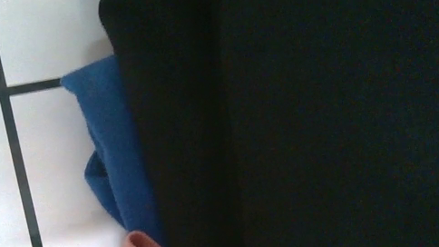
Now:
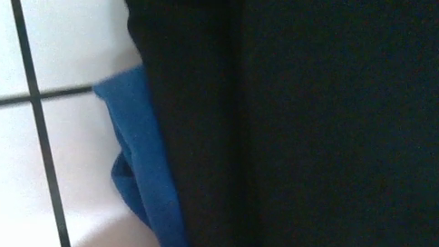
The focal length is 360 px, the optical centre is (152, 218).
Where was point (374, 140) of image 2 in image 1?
[368, 132]
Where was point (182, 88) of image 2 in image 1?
[156, 79]
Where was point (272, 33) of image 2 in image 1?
[253, 15]
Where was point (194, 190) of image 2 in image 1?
[170, 190]
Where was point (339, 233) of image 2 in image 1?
[329, 237]
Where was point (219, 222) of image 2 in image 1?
[197, 225]
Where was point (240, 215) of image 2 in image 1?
[220, 218]
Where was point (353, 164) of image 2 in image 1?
[344, 160]
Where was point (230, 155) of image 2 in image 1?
[209, 152]
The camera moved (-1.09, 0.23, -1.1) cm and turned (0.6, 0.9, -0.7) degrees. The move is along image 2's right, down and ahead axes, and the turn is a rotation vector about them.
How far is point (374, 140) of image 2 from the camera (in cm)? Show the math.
Same point in image 1: (368, 132)
Lens distortion: small
Without the rotation = (368, 132) rotated by (-0.6, -0.9, 0.7) degrees = (361, 139)
Shift in x = 361 - 374 = -13 px
Pixels from centre = 361 - 152 = 209 px
Depth = (focal length × move right - pixels from centre × move ahead) / shift = (360 × (-1.09) - 209 × (-1.1)) / (-13) = (-392.4 - (-229.9)) / (-13) = -162.5 / (-13) = 12.5 cm
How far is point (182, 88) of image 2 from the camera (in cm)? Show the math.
Same point in image 1: (156, 79)
Lens distortion: small
Without the rotation = (156, 79) rotated by (-0.6, -0.9, 0.7) degrees = (152, 83)
Shift in x = 152 - 182 = -30 px
Pixels from centre = 152 - 152 = 0 px
Depth = (focal length × move right - pixels from centre × move ahead) / shift = (360 × (-1.09) - 0 × (-1.1)) / (-30) = (-392.4 - 0) / (-30) = -392.4 / (-30) = 13.1 cm
